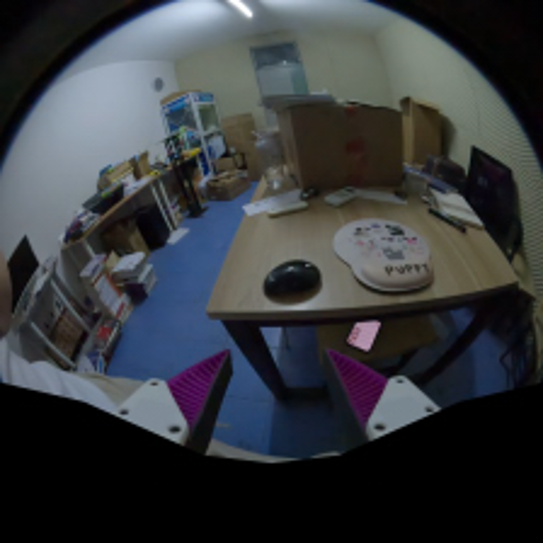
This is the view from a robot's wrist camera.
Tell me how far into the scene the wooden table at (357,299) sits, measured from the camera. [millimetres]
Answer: 333 millimetres
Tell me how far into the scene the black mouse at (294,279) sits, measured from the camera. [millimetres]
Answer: 358 millimetres
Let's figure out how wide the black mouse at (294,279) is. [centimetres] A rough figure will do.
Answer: 6 centimetres
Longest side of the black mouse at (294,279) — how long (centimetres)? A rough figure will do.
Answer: 10 centimetres
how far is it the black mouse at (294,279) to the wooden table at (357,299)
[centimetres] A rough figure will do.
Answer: 11 centimetres
